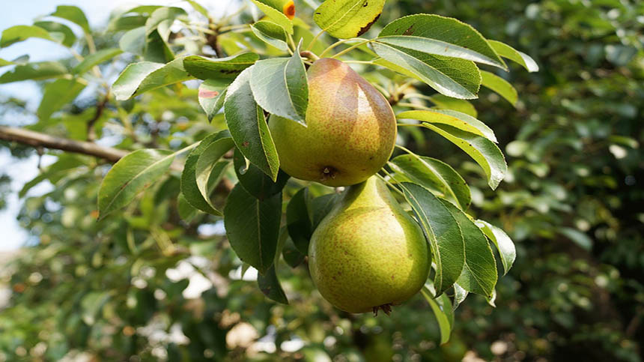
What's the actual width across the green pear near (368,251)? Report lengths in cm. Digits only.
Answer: 7.0
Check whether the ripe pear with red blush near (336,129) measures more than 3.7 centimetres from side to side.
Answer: yes
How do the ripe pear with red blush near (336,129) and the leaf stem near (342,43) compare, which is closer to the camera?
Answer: ripe pear with red blush
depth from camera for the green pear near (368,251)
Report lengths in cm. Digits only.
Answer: 38.2
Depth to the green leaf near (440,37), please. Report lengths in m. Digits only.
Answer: 0.385
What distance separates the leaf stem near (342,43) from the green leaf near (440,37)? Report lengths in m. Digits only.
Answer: 0.071
